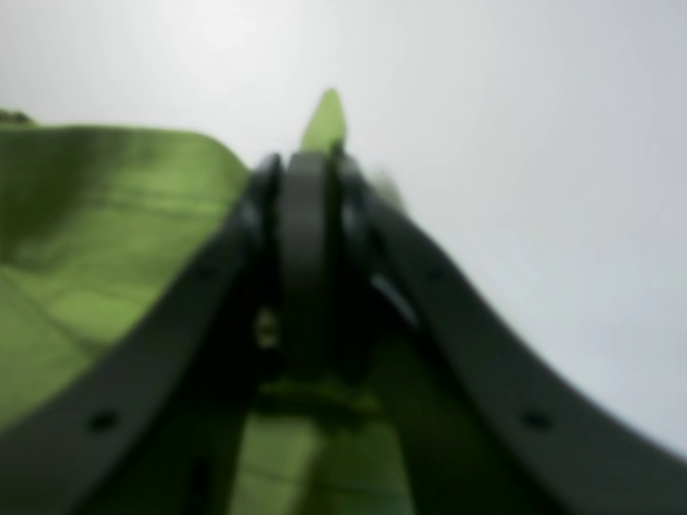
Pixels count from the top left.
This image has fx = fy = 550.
The distance from the camera to the surface at (653, 355) is 128 mm.
A straight line from the surface at (595, 336) to the surface at (653, 355) would be 13 mm long.
The surface at (135, 259) lies at roughly 135 mm from the camera.
